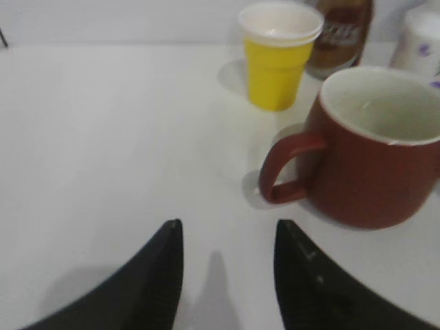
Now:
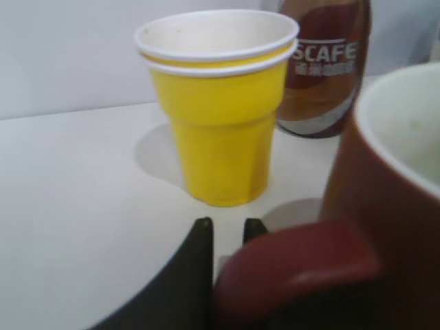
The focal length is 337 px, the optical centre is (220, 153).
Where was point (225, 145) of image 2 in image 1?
[273, 79]
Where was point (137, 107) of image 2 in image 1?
[217, 45]
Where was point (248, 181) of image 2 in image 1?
[281, 100]
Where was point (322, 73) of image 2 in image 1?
[336, 43]
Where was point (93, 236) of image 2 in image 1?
[200, 115]
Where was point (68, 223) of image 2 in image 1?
[187, 107]
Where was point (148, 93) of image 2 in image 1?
[226, 35]
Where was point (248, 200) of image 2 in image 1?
[280, 110]
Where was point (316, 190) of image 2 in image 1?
hidden
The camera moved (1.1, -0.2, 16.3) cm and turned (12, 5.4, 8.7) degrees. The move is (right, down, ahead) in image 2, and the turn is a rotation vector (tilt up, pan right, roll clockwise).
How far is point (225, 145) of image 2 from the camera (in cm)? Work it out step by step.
In image 1: (273, 79)
Lens distortion: small
Corrected for the turn = (273, 79) rotated by (-12, -5.4, -8.7) degrees = (234, 146)
Disparity in x = 234 - 225 = 9 px, too small to triangulate
Depth by eye ~ 15.1 cm
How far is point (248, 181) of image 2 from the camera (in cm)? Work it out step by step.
In image 1: (281, 100)
Lens distortion: small
Corrected for the turn = (281, 100) rotated by (-12, -5.4, -8.7) degrees = (245, 165)
Disparity in y = 165 - 181 = -16 px
Pixels from centre = 165 - 153 = 12 px
Depth = (focal length * move down - pixels from centre * move ahead) / disparity = (337 * (-0.2) - 12 * 16.3) / (-16) = (-67.4 - 195.6) / (-16) = -263 / (-16) = 16.4 cm
